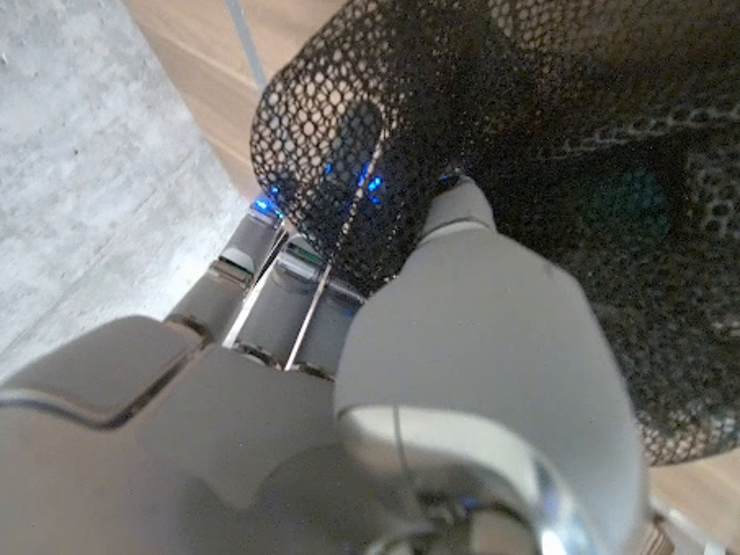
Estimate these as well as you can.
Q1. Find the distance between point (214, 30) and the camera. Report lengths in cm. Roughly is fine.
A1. Close to 27 centimeters.

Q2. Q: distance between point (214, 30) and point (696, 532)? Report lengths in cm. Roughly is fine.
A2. About 68 centimeters apart.

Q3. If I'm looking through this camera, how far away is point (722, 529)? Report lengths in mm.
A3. About 400 millimeters.

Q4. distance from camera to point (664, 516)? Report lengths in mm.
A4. It's 472 millimeters away.

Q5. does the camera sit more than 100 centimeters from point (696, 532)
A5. nope

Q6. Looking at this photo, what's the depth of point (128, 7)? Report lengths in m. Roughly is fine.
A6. 0.32 meters from the camera.

